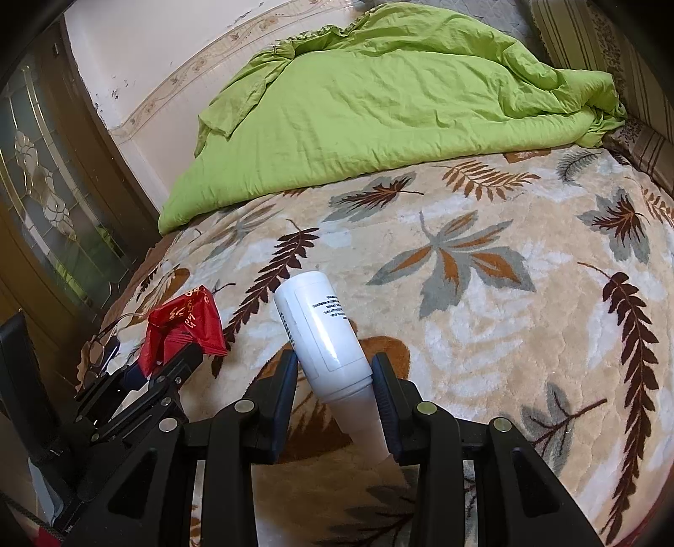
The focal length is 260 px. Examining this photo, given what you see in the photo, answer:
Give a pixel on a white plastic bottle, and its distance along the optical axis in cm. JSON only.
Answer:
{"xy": [321, 332], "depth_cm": 11.2}

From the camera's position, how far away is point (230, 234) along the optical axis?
461 millimetres

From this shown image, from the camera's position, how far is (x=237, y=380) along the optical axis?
211 millimetres

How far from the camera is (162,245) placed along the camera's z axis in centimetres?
60.6

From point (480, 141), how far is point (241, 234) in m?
0.47

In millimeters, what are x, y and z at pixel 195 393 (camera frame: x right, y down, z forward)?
(-133, 99, 213)

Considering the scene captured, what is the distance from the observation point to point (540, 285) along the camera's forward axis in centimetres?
16.7

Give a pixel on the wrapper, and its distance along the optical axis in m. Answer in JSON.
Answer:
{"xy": [185, 324], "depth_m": 0.178}

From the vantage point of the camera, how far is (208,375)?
22.5cm

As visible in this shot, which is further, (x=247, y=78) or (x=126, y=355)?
(x=247, y=78)

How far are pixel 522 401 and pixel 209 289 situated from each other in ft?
1.24

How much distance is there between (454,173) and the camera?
34.9 cm

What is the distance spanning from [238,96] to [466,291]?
665 mm

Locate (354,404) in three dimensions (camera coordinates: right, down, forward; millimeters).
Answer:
(10, 51, 109)

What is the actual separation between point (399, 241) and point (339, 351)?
197 millimetres

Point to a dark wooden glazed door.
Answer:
(49,202)

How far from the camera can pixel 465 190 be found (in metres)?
0.30

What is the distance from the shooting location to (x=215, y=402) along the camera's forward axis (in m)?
0.20

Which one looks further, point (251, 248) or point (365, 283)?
point (251, 248)

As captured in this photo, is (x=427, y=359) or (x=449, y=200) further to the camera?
(x=449, y=200)
